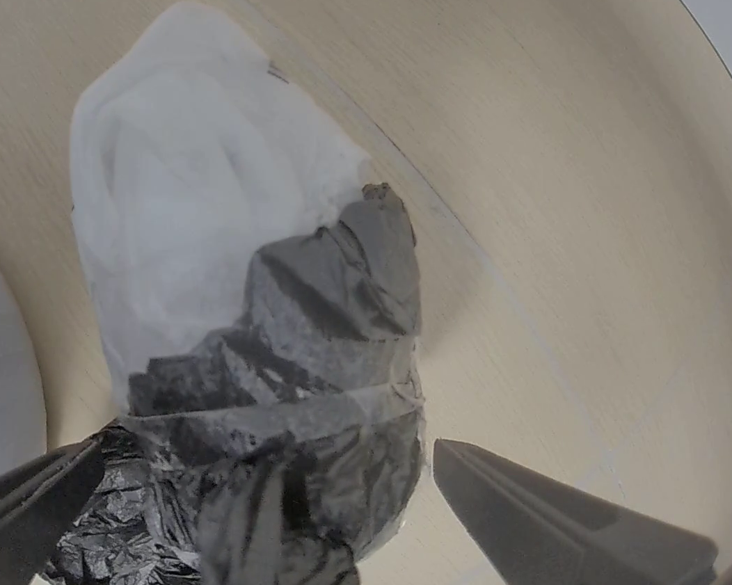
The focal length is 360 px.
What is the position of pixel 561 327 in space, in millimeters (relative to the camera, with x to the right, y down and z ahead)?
(82, 15, 150)

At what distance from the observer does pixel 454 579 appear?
149mm

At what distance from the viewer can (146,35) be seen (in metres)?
0.110

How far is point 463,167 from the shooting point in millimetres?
139

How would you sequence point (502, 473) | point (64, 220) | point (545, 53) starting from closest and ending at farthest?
point (502, 473) < point (64, 220) < point (545, 53)

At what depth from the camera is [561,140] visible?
5.82 inches

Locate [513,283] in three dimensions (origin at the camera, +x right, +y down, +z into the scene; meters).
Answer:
(0.059, -0.003, 0.144)

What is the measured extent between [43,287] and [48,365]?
34mm

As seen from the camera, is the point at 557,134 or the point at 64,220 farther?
the point at 557,134

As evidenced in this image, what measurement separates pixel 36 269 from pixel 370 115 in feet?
0.501

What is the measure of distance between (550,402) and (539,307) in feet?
0.133

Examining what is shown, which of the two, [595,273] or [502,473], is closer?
[502,473]

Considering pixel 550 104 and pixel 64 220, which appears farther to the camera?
pixel 550 104

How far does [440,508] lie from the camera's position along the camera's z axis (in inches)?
5.67

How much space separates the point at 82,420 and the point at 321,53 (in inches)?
7.19

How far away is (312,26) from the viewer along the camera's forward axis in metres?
0.126

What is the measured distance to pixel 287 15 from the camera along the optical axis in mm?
123

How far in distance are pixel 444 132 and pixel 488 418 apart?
0.371 feet

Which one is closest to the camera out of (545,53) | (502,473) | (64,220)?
(502,473)

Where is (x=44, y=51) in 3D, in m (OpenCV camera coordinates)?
(-0.142, -0.115, 0.101)

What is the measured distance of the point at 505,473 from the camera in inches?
3.12

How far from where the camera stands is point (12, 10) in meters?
0.094
